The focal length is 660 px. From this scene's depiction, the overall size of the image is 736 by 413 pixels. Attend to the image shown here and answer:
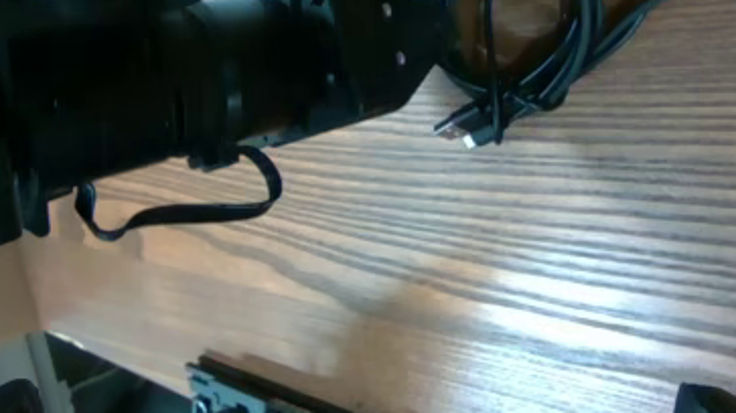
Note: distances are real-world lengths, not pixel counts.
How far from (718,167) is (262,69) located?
0.619 feet

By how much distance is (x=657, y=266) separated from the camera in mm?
299

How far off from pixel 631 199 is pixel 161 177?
400 millimetres

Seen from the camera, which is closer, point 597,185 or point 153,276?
point 597,185

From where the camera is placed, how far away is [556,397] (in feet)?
1.18

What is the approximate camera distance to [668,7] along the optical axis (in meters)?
0.26

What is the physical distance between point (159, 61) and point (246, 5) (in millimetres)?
46

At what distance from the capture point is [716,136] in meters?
0.27

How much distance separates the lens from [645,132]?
28.4 cm

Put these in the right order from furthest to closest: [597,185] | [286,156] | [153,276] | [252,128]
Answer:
[153,276] > [286,156] > [597,185] > [252,128]

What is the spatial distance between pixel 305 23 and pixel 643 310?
205mm

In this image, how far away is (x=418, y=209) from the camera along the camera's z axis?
15.08 inches

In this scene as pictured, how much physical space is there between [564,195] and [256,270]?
0.27 meters

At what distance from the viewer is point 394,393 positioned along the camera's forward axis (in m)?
0.45

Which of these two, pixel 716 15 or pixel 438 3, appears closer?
pixel 716 15

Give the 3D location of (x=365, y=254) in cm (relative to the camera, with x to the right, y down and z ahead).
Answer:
(-0.1, 3.0, 42.3)

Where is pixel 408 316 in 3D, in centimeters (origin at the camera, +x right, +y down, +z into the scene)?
(2.5, 6.9, 41.5)

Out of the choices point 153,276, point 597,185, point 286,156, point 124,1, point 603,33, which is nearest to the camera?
point 124,1

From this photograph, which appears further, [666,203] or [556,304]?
[556,304]

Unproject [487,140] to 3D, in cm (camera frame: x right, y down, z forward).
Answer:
(5.7, -3.2, 31.5)

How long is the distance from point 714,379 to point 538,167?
12.4 centimetres

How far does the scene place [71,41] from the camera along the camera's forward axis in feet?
0.62

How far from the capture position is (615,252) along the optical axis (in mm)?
311
